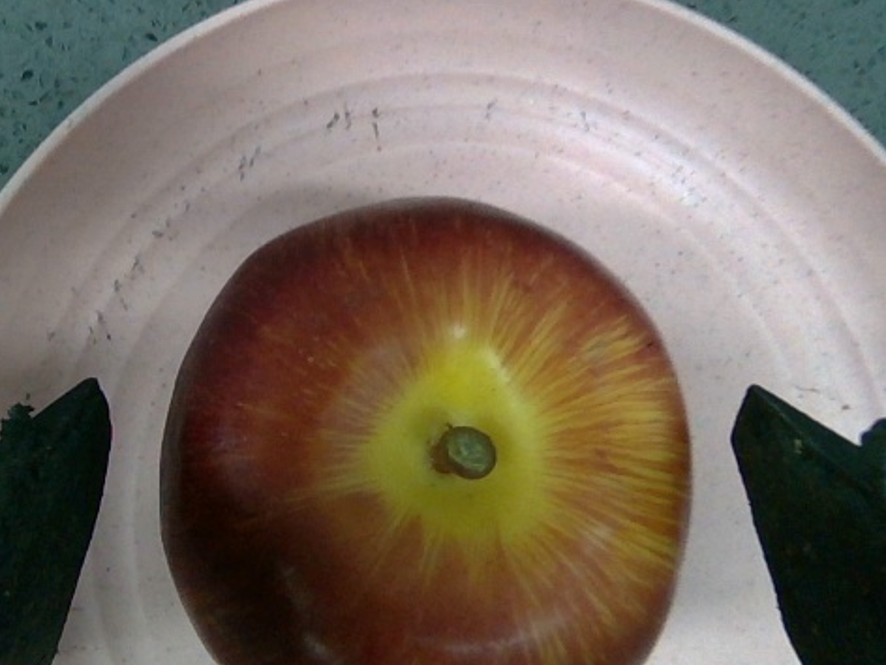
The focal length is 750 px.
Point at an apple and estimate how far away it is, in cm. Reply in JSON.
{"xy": [425, 464], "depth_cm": 8.8}
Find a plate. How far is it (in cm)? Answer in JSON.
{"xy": [565, 98], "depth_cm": 17.3}
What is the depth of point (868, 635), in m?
0.078
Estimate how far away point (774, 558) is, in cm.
9.2
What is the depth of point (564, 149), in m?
0.176
